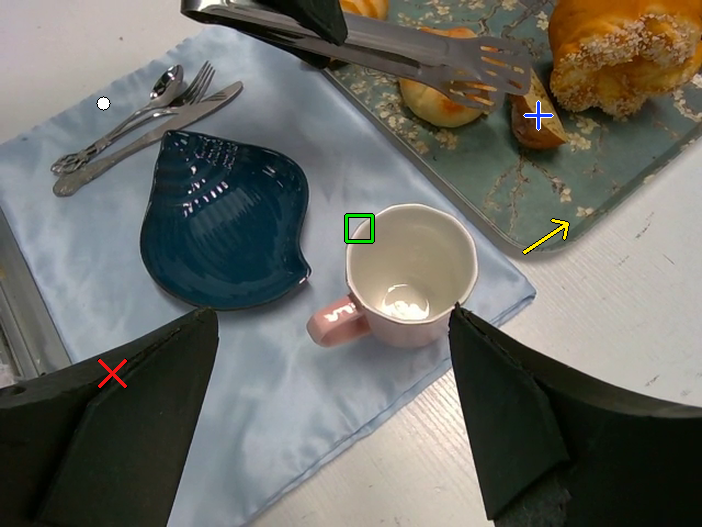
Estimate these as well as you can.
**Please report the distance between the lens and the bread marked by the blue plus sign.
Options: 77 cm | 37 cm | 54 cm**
37 cm

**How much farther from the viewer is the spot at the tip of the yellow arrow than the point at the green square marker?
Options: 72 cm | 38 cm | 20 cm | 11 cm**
11 cm

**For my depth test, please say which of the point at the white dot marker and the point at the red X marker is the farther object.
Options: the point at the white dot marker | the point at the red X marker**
the point at the white dot marker

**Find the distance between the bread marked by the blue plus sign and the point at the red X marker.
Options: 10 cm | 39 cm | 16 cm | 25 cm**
39 cm

